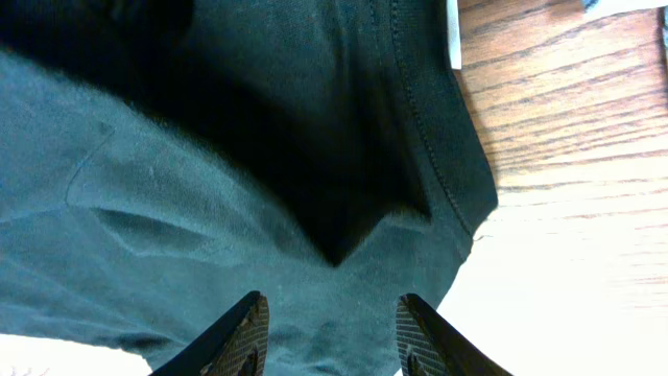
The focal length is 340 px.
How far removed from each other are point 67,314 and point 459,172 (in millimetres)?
330

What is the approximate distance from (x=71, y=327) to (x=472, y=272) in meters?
0.339

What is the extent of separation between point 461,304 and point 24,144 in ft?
0.834

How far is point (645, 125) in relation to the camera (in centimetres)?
12.4

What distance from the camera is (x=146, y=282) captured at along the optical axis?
0.233 m

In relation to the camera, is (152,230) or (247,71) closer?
(247,71)

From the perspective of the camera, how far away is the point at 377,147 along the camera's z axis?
5.67 inches

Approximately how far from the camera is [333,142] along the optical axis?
0.147m

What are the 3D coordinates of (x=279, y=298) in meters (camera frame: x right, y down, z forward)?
(-0.032, 0.068, 0.207)

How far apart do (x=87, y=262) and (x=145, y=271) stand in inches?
1.83

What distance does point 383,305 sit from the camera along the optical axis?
193 mm

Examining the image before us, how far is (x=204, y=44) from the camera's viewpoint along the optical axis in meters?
0.136

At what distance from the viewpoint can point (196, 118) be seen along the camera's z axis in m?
0.149

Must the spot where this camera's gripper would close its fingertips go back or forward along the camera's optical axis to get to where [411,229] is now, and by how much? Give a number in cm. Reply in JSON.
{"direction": "forward", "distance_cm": 6.5}

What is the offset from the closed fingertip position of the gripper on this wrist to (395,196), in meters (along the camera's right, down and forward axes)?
(0.029, -0.030, 0.056)

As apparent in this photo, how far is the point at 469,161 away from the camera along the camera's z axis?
141mm

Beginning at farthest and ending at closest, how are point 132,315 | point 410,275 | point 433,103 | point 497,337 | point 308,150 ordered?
point 132,315, point 497,337, point 410,275, point 308,150, point 433,103

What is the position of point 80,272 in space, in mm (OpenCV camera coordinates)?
(-180, 62, 242)

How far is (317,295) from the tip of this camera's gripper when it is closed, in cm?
10.7

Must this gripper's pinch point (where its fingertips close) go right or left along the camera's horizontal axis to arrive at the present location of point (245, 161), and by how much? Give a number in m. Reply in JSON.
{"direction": "left", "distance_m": 0.038}

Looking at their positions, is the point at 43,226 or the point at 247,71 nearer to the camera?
the point at 247,71

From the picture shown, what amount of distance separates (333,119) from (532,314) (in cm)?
15.6

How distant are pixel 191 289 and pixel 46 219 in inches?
4.04

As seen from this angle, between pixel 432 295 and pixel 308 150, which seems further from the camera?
pixel 432 295

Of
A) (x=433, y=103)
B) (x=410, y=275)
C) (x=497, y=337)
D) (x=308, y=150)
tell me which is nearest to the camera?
(x=433, y=103)

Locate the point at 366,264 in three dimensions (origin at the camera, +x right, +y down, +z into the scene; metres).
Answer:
(0.019, 0.041, 0.178)

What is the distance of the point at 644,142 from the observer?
0.127m
